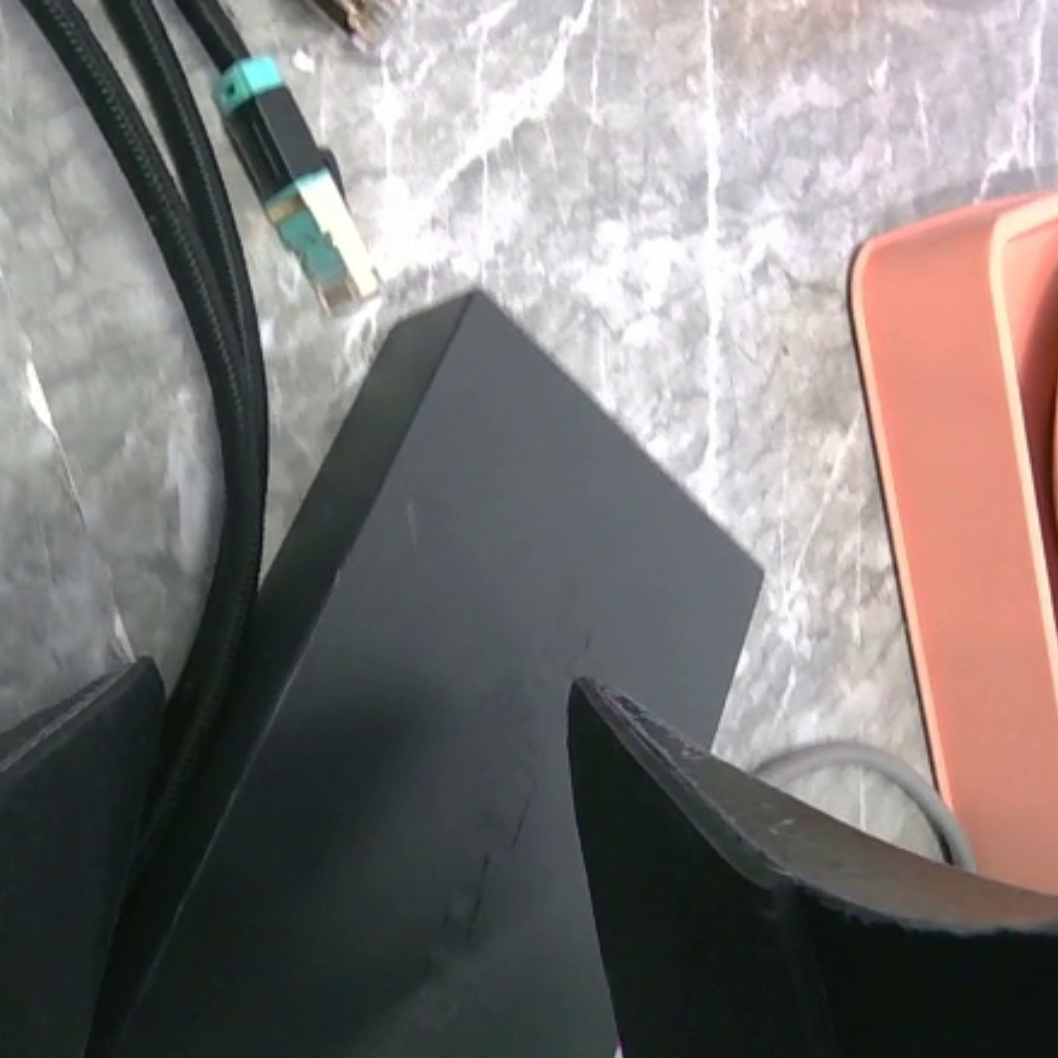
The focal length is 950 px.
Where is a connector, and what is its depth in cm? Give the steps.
Pixel: (292, 174)
Edge pixels: (260, 201), (332, 167)
Span in the image = √((332 − 260)² + (201 − 167)²) = 80 px
Physical span ≈ 1.4 cm
Depth = focal length × physical span ÷ span in the image = 950 × 1.4 ÷ 80 = 16.6 cm
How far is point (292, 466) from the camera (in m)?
0.17
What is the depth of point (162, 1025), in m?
0.13
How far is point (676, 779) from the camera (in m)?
0.10
